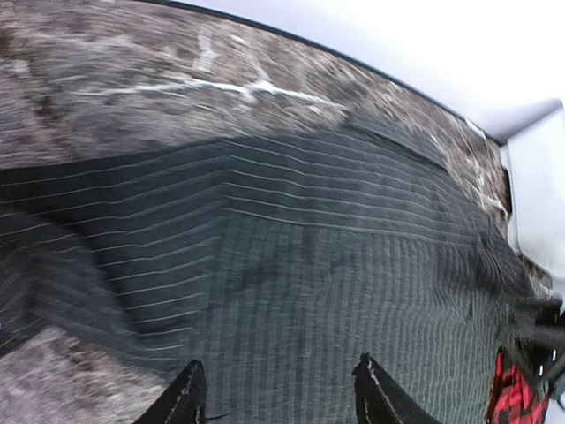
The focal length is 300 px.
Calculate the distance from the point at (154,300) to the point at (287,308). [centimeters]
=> 10.5
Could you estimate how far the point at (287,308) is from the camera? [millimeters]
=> 239
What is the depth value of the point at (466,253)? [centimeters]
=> 33.9
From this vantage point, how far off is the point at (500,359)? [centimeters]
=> 34.9
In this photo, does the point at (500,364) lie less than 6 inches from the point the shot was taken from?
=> no
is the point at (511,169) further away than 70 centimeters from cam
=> no
